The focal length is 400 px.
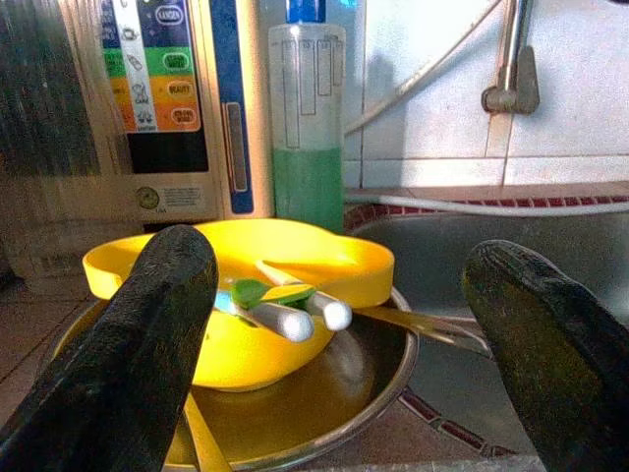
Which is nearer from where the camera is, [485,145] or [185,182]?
[185,182]

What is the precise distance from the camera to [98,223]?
0.317m

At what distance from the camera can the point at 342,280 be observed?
169 mm

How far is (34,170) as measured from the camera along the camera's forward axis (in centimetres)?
29.6

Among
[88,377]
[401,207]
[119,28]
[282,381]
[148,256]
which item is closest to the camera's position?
[88,377]

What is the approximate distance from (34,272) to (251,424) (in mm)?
203

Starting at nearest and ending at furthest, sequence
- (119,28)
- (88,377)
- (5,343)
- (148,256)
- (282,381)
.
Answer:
1. (88,377)
2. (148,256)
3. (282,381)
4. (5,343)
5. (119,28)

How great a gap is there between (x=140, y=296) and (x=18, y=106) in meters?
0.274

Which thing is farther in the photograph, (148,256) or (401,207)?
(401,207)

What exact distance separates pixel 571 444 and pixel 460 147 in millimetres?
488

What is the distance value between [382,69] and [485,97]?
0.434 ft

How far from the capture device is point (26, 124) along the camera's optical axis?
0.273 metres

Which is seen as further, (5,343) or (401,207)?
(401,207)

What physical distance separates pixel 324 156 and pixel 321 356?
0.553 ft

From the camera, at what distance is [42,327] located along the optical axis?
240 millimetres

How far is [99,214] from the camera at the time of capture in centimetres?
31.9

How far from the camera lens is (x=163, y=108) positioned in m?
0.301

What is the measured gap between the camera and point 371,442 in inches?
6.26

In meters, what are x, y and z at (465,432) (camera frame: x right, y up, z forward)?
(0.062, -0.084, 0.166)

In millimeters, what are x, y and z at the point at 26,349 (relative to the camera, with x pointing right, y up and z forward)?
(-165, -65, 222)

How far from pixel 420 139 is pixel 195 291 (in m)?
0.465

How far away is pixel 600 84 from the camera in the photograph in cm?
49.2

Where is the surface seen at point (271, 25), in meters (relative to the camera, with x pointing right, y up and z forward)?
(-0.035, 0.158, 0.299)
